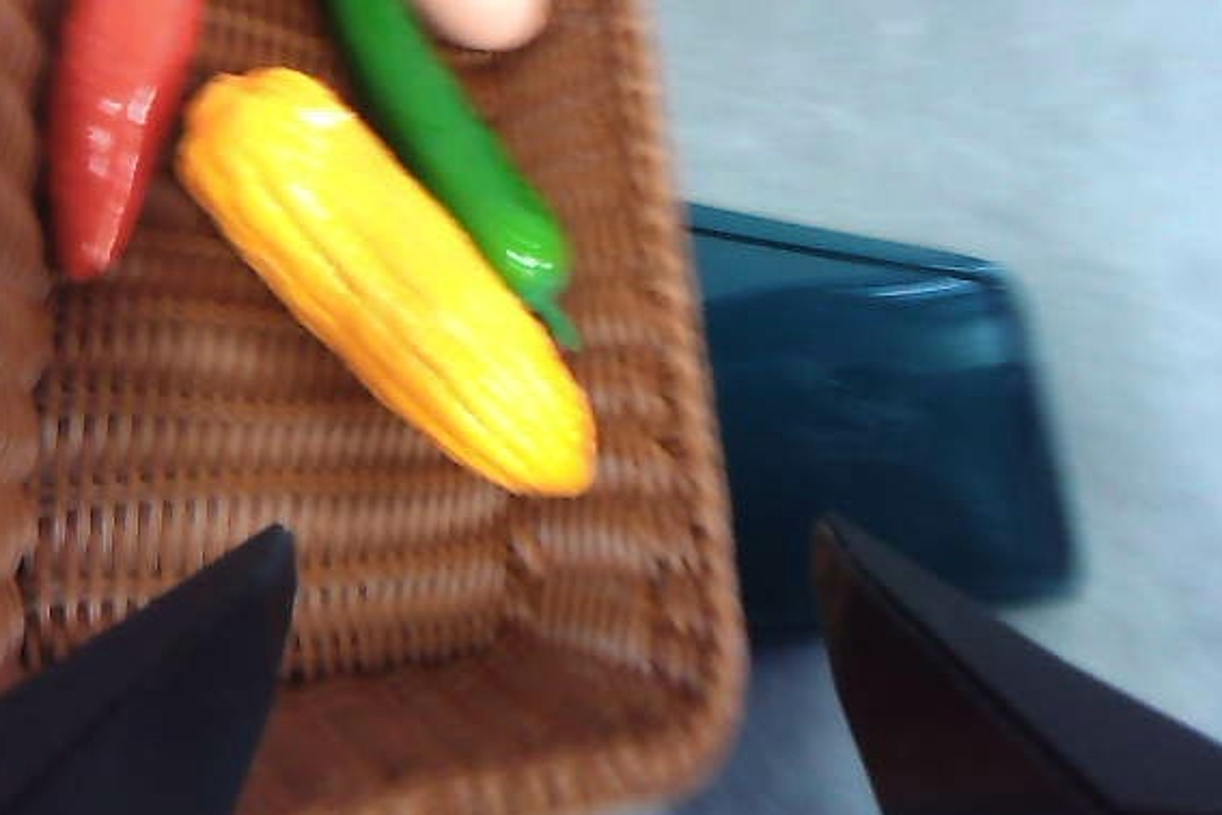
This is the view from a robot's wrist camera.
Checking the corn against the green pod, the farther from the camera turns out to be the green pod.
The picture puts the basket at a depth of 278 mm.
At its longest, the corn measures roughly 145 mm.
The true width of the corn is 46 mm.
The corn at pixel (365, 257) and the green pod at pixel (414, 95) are 69 mm apart.
